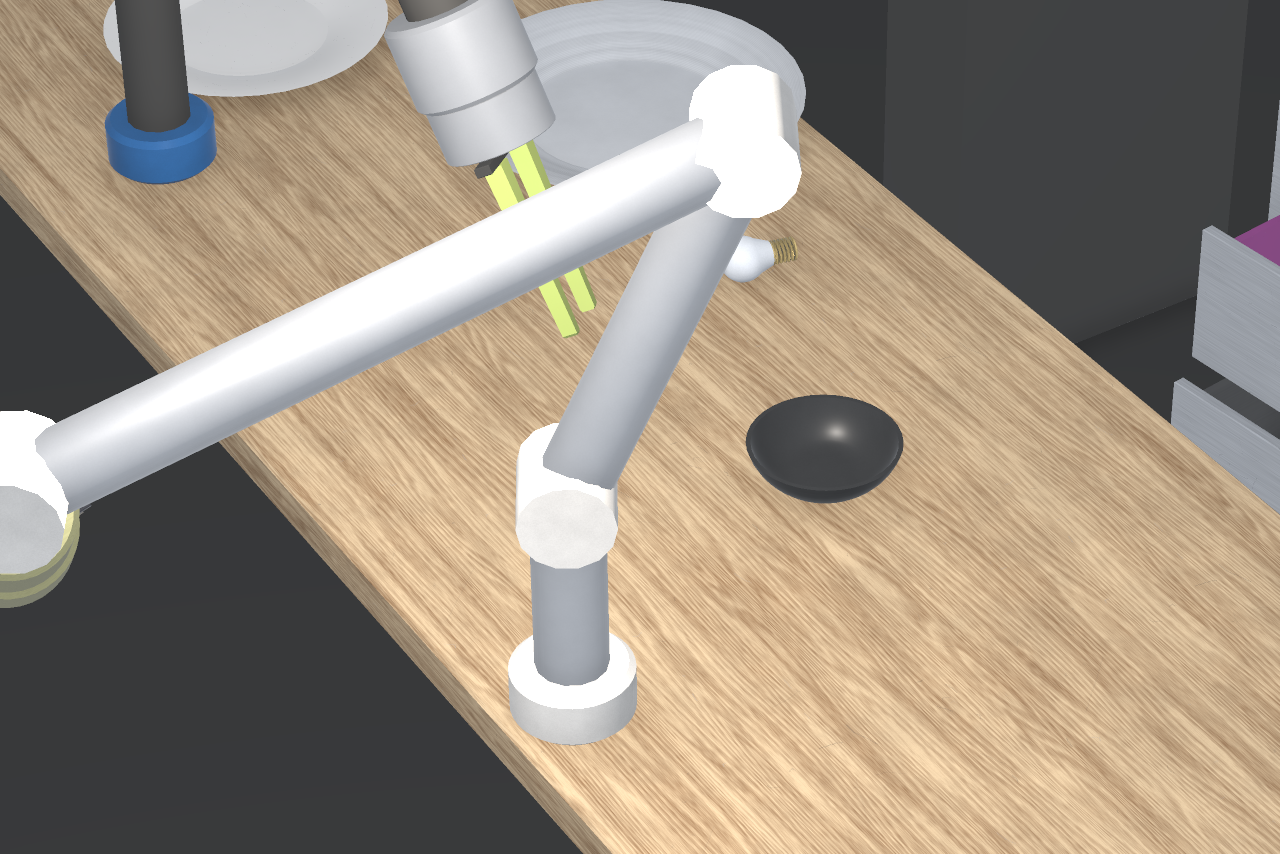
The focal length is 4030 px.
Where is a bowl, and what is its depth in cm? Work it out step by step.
Pixel: (824, 447)
Edge pixels: (747, 449), (902, 449)
Size in pixels = 902 − 747 = 155 px
True size ≈ 9.6 cm
Distance from the camera = focal length × true size ÷ size in pixels = 4030 × 9.6 ÷ 155 = 249.6 cm
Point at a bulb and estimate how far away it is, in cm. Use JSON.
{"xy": [759, 257], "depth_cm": 265.1}
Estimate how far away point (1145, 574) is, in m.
2.420
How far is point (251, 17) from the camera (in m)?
2.935
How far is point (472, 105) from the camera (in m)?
2.253
